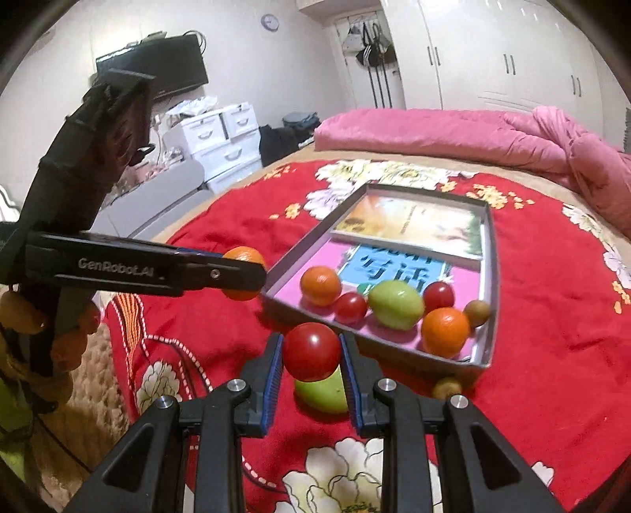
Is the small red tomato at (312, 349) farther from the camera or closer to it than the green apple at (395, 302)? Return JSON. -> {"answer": "closer"}
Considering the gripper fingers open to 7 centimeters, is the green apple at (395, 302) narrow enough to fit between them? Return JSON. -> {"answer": true}
